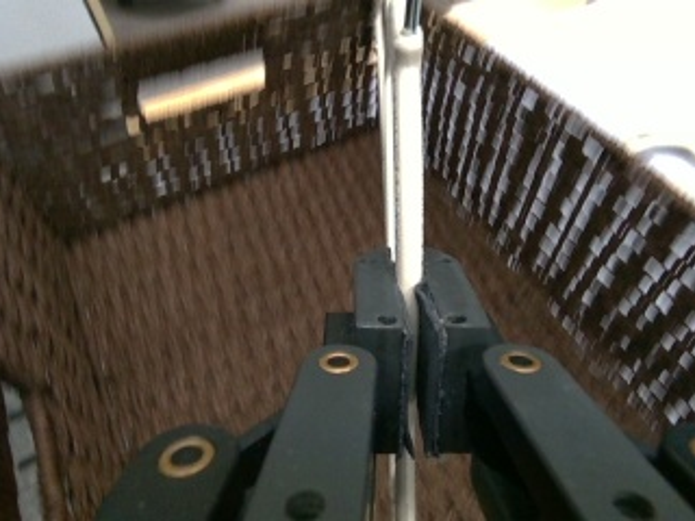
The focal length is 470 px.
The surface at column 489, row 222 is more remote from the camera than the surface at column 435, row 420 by twenty-three centimetres.
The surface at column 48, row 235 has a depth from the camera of twenty-nine centimetres.
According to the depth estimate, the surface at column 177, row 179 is thirty-three centimetres from the camera.
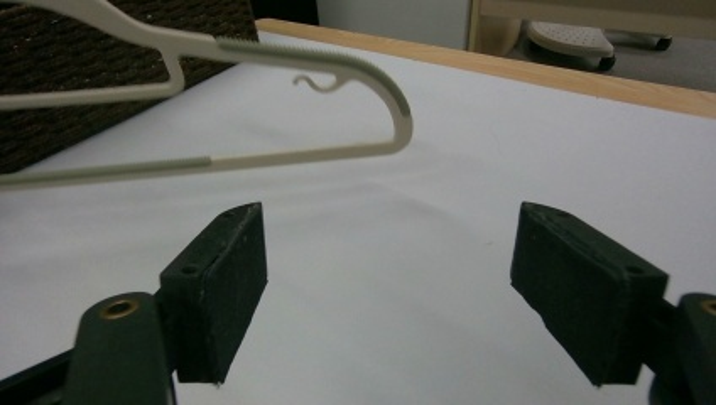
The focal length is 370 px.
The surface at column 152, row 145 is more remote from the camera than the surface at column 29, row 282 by eleven centimetres.
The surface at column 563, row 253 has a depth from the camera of eight centimetres.
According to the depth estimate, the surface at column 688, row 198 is twenty-five centimetres from the camera.
